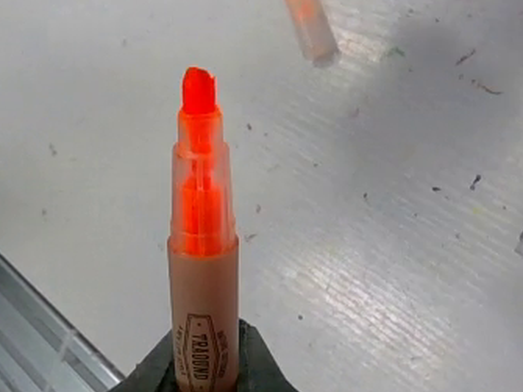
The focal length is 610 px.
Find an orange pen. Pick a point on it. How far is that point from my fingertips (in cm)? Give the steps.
Where the fingertips would meet: pixel (213, 340), depth ≈ 14.9 cm
Orange pen: pixel (203, 231), depth ≈ 8.8 cm
Forward = object depth - fingertip depth = 8.8 - 14.9 = -6.1 cm
Right of the fingertips ≈ 0.1 cm
Down from the fingertips ≈ -2.3 cm
Distance = sqrt(forward^2 + right^2 + down^2) = sqrt((-6.1)^2 + 0.1^2 + (-2.3)^2) = 6.5 cm
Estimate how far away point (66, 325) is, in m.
0.382
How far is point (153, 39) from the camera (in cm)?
34.9
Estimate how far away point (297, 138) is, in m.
0.293
